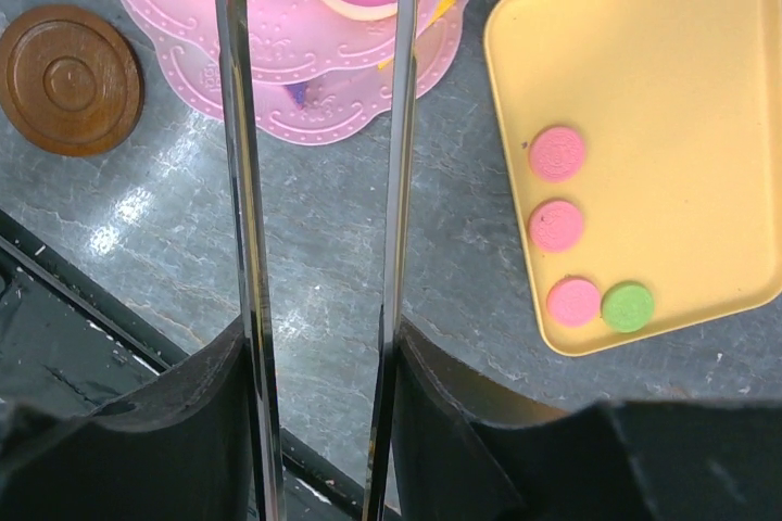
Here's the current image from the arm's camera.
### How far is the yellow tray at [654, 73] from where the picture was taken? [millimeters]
Approximately 366 millimeters.

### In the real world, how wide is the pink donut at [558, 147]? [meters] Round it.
Approximately 0.04 meters.

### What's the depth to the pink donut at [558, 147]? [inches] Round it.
Approximately 15 inches.

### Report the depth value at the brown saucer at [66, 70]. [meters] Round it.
Approximately 0.35 meters.

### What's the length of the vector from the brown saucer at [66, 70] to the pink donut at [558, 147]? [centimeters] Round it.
Approximately 39 centimeters.

